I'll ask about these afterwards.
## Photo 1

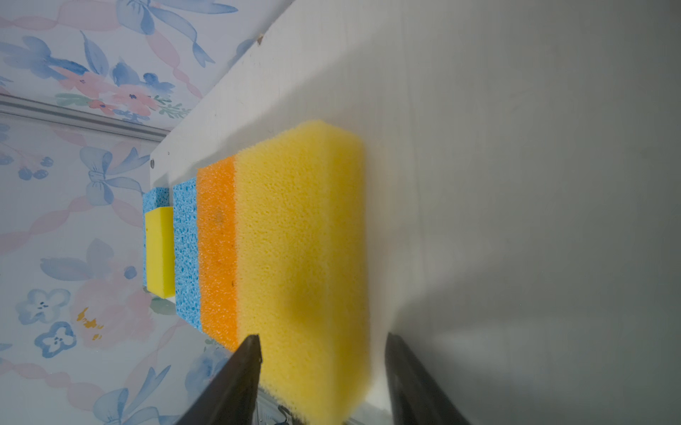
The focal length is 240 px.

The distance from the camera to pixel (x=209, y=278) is 17 cm.
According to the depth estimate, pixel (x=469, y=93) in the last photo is 8 cm from the camera.
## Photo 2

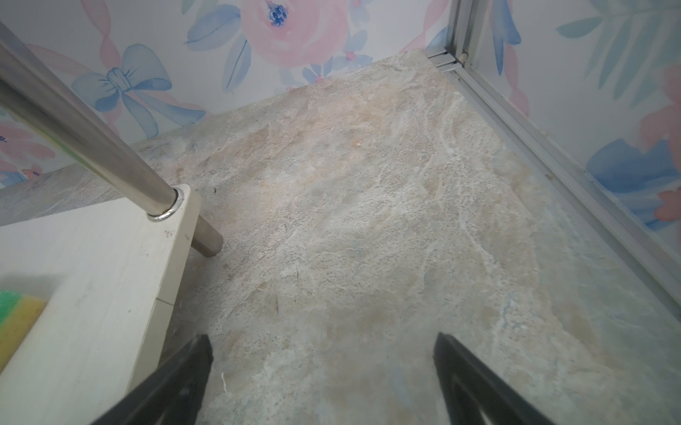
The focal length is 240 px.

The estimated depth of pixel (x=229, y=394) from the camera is 17 cm.
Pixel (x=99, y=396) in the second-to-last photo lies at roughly 54 cm from the camera.
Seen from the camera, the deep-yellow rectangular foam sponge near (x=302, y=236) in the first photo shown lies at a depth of 10 cm.
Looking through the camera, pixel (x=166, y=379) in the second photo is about 7 cm away.
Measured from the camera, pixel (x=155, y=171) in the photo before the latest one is 35 cm away.
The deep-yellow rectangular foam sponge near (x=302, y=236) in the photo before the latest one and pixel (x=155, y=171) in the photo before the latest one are 34 cm apart.
